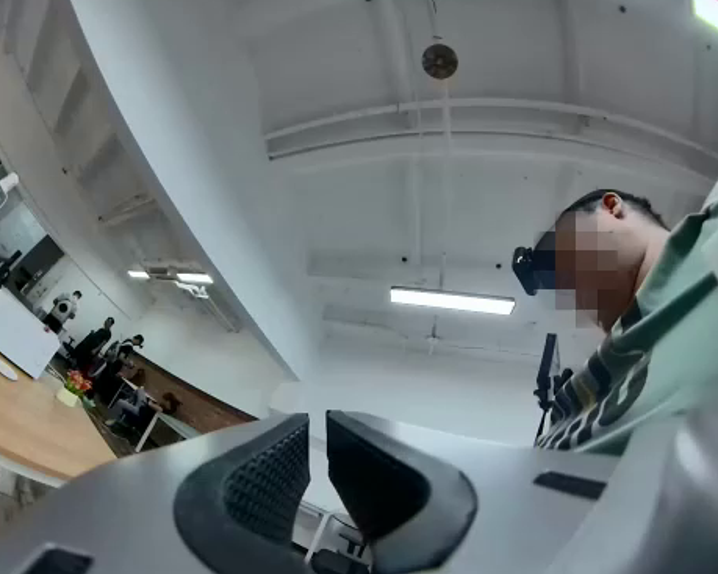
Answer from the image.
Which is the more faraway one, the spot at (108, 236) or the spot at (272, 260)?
the spot at (108, 236)
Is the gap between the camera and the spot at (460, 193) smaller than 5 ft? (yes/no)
no
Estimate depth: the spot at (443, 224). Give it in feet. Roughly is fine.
8 ft
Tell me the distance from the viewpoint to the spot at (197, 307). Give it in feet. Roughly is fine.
16 ft
